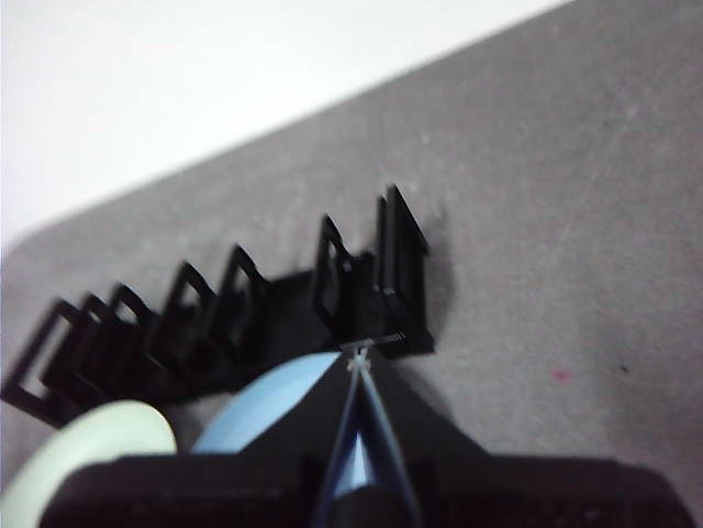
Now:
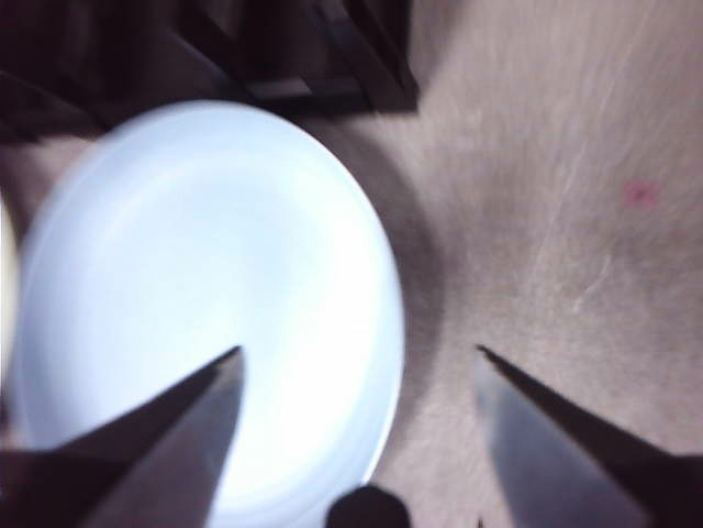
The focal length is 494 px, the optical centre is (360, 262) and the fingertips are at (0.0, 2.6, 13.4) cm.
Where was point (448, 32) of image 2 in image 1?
[445, 312]
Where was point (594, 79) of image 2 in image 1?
[524, 325]
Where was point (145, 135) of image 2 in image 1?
[279, 375]
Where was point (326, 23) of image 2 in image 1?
[385, 299]
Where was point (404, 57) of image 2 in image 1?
[424, 324]
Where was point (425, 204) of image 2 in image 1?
[445, 398]
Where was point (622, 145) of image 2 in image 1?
[545, 354]
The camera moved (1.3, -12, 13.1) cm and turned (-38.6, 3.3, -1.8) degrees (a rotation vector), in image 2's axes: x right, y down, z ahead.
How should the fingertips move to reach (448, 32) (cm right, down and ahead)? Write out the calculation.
Same point in image 1: (445, 312)
Lens distortion: small
Without the rotation = (445, 312) rotated by (38.6, -3.3, 1.8) degrees = (432, -52)
Disparity in y = -52 - 32 = -84 px
Pixels from centre = -52 - 262 = -314 px
Depth = (focal length × move down - pixels from centre × move ahead) / disparity = (494 × (-12) - (-314) × 13.1) / (-84) = (-5928 - (-4113.4)) / (-84) = -1814.6 / (-84) = 21.6 cm
Right of the camera = (x - centre x) × depth / focal length = (448 - 360) × 21.6 / 494 = 3.8 cm
Down from the camera = (y - centre y) × depth / focal length = (32 - 262) × 21.6 / 494 = -10.1 cm
From the fingertips = (right, down, depth) - fingertips = (3.8, -10.1, 21.6) - (0.0, 2.6, 13.4) = (3.8, -12.7, 8.2) cm
Between the fingers? no
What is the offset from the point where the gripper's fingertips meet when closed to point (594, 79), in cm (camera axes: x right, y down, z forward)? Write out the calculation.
Same point in image 1: (524, 325)
Lens distortion: small
Without the rotation = (524, 325) rotated by (38.6, -3.3, 1.8) degrees = (518, -30)
Disparity in y = -30 - 79 = -109 px
Pixels from centre = -30 - 262 = -292 px
Depth = (focal length × move down - pixels from centre × move ahead) / disparity = (494 × (-12) - (-292) × 13.1) / (-109) = (-5928 - (-3825.2)) / (-109) = -2102.8 / (-109) = 19.3 cm
Right of the camera = (x - centre x) × depth / focal length = (594 - 360) × 19.3 / 494 = 9.1 cm
Down from the camera = (y - centre y) × depth / focal length = (79 - 262) × 19.3 / 494 = -7.1 cm
From the fingertips = (right, down, depth) - fingertips = (9.1, -7.1, 19.3) - (0.0, 2.6, 13.4) = (9.1, -9.7, 5.9) cm
Between the fingers? no
